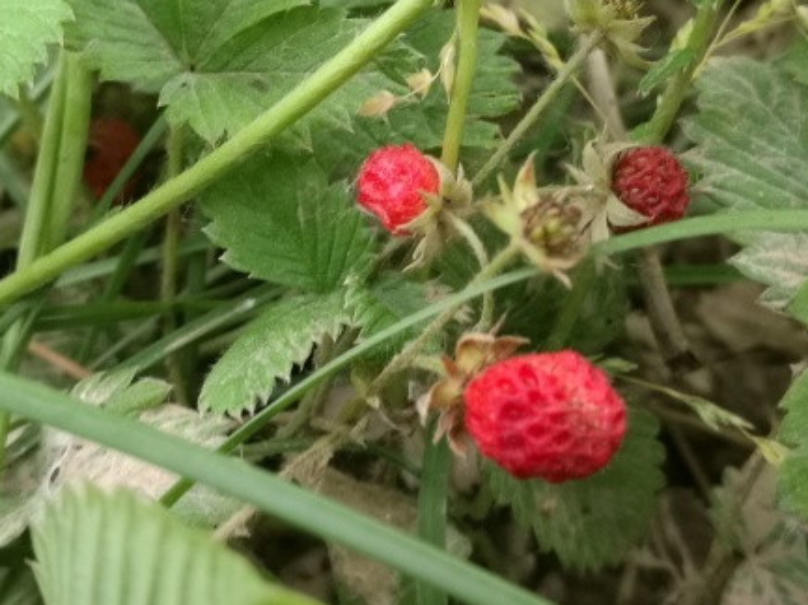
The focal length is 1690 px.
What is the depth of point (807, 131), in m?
0.188
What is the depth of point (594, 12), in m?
0.162
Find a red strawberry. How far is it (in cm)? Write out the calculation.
Pixel: (545, 415)
Edges: (467, 404), (624, 430)
Size in pixels = √((624 − 467)² + (430 − 404)²) = 159 px
Actual size ≈ 1.4 cm
Depth = focal length × actual size / size in pixels = 1690 × 1.4 / 159 = 14.9 cm
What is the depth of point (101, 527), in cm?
13.8
